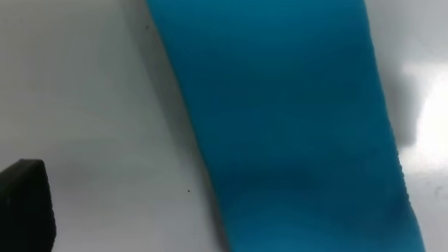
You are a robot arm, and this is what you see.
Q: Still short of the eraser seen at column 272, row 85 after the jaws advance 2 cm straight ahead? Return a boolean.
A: True
